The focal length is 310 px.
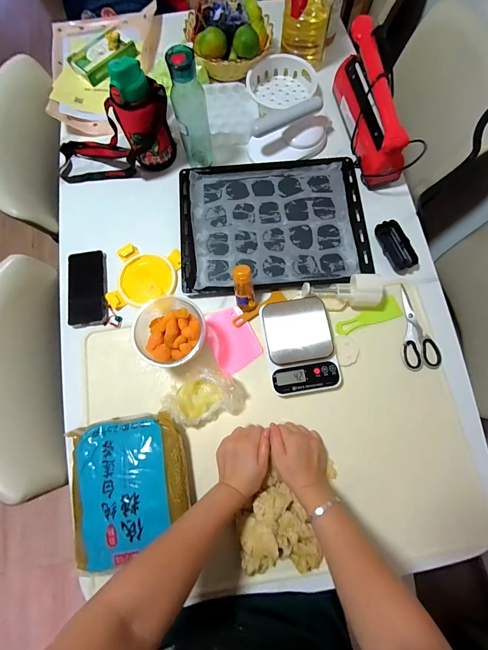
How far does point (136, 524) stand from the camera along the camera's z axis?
1.579 ft

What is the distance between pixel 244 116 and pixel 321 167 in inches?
8.51

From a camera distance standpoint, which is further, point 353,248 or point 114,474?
point 353,248

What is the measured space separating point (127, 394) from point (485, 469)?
662 millimetres

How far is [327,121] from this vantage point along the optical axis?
710 mm

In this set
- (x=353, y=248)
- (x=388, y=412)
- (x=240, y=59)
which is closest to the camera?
(x=388, y=412)

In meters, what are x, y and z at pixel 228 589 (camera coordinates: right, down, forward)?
(-0.026, 0.429, 0.496)

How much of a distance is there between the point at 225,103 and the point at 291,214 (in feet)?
0.991

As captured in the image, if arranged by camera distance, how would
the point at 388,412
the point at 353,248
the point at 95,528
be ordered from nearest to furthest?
the point at 95,528
the point at 388,412
the point at 353,248

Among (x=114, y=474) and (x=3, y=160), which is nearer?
(x=114, y=474)

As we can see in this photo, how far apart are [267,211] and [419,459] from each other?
579 mm

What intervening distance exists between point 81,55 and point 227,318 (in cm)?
75.9

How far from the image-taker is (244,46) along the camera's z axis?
67.4 cm

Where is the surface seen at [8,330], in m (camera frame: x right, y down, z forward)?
(-0.449, 0.011, 0.582)

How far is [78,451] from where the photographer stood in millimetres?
523

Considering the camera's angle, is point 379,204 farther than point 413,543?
Yes

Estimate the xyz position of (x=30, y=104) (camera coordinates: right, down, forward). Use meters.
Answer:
(-0.475, -0.490, 0.679)

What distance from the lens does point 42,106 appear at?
27.49 inches

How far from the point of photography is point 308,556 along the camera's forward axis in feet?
1.638

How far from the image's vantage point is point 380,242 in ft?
2.142

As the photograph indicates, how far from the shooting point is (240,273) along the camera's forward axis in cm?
56.7

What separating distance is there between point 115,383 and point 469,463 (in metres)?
0.664

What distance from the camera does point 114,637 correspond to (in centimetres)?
28.0
